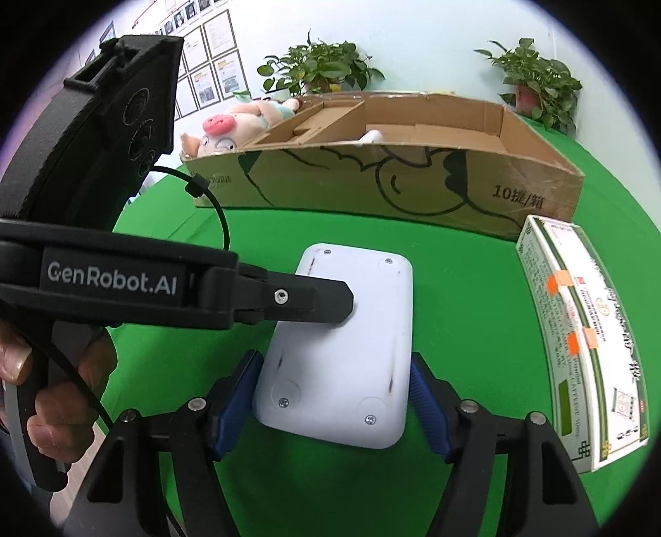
Operator: how far is it the spot at (x=431, y=405) to the spot at (x=414, y=129)
[a] 0.255 m
[b] 0.477 m
Robot: [b] 0.477 m
Operator: Order the spot at (x=395, y=397) and the spot at (x=414, y=129) by distance to the camera: which is closest?
[a] the spot at (x=395, y=397)
[b] the spot at (x=414, y=129)
Robot: [a] the spot at (x=395, y=397)
Operator: So how far away from us is the spot at (x=500, y=215) in this picture?
[a] 0.089 m
[b] 0.170 m
Robot: [b] 0.170 m
